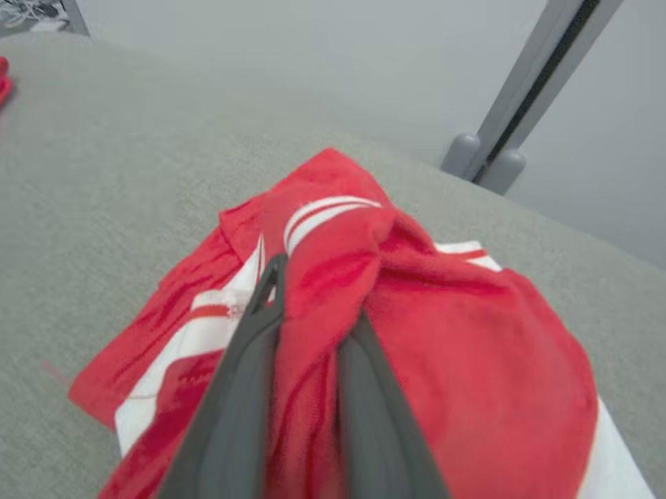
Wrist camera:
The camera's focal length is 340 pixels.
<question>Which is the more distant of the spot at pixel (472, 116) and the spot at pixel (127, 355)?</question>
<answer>The spot at pixel (472, 116) is the farther one.</answer>
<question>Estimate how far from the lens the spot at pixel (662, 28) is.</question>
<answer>The spot at pixel (662, 28) sits about 350 mm away.</answer>
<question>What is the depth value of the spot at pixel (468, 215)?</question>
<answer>The spot at pixel (468, 215) sits about 274 mm away.</answer>
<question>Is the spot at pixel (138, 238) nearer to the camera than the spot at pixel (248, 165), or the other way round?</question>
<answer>The spot at pixel (138, 238) is closer to the camera.</answer>
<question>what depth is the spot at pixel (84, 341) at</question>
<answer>It's roughly 174 mm from the lens.</answer>
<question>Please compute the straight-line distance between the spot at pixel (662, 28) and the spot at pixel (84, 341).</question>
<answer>Approximately 582 mm.</answer>
